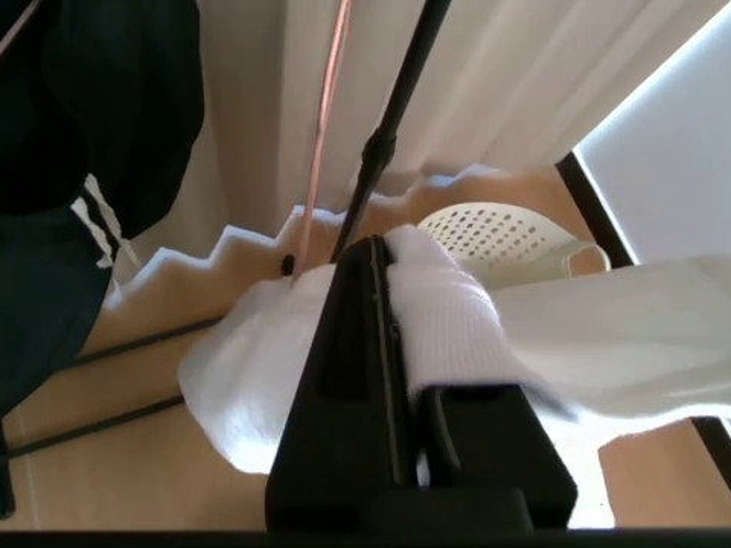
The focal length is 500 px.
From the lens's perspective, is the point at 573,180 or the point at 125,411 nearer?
the point at 125,411

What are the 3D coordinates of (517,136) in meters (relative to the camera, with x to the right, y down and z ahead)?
(0.430, -0.393, 1.433)

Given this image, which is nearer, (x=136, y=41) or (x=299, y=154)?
(x=136, y=41)

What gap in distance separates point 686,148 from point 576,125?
30.2 centimetres

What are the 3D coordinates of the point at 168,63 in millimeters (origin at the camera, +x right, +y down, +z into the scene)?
(-204, -218, 508)

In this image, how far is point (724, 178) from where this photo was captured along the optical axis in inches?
48.48

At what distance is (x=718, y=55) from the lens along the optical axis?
1.171 meters

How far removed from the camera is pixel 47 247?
422 mm

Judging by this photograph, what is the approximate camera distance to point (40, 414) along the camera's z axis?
44.88 inches

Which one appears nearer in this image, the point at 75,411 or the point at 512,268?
the point at 75,411

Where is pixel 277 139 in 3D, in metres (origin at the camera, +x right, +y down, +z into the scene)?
(-0.176, -0.270, 0.995)

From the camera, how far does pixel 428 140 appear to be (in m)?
1.294

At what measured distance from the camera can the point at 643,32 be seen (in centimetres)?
113.7

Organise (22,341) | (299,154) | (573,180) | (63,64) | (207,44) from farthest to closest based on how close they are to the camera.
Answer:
(573,180)
(299,154)
(207,44)
(22,341)
(63,64)

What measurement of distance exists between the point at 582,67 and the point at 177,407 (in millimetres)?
1275

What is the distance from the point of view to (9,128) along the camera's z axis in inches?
14.33

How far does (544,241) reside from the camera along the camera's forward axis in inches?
49.74

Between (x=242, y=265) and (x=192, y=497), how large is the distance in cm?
59.4

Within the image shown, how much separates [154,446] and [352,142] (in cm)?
85.8

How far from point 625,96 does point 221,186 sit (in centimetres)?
112.9

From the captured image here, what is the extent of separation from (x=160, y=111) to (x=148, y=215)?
0.408 ft

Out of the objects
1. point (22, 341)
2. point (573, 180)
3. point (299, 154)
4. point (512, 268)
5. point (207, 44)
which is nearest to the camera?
point (22, 341)

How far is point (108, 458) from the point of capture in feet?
3.732
